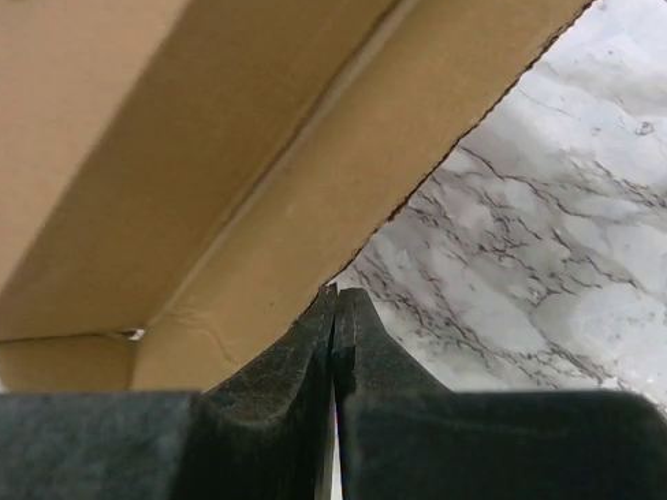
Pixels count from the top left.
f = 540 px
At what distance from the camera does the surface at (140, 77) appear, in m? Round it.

0.11 metres

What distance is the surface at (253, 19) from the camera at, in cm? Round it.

11 centimetres

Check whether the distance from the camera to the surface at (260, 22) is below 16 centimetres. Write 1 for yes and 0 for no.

1

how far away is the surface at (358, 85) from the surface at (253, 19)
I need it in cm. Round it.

3 centimetres

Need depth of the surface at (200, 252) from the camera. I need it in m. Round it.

0.15 metres

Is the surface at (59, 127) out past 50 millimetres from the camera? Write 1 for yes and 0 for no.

1

